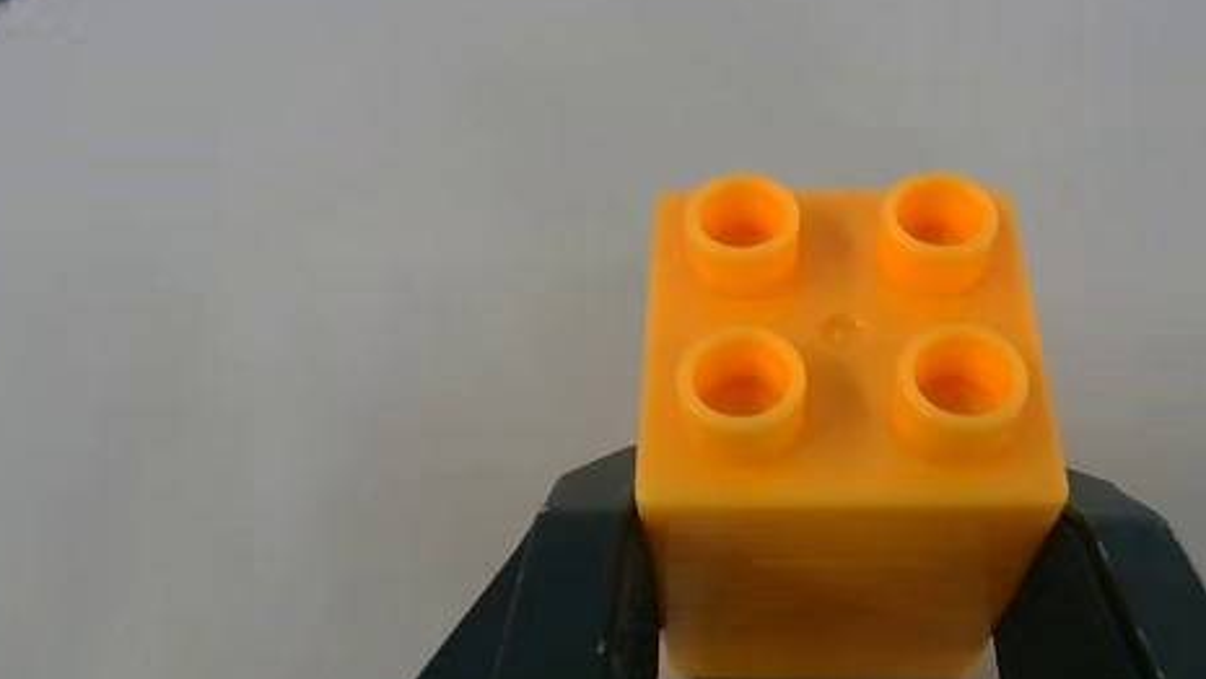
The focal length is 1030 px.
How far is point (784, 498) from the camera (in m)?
0.075
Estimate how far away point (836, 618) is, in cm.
9.1
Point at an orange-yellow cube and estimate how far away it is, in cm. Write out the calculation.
Position in the image: (846, 418)
Edges: (641, 428), (1056, 428)
Span in the image = 1056 - 641 = 415 px
Real span ~ 3.1 cm
Distance = focal length * real span / span in the image = 1030 * 3.1 / 415 = 7.7 cm
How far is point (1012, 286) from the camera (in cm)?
8.4
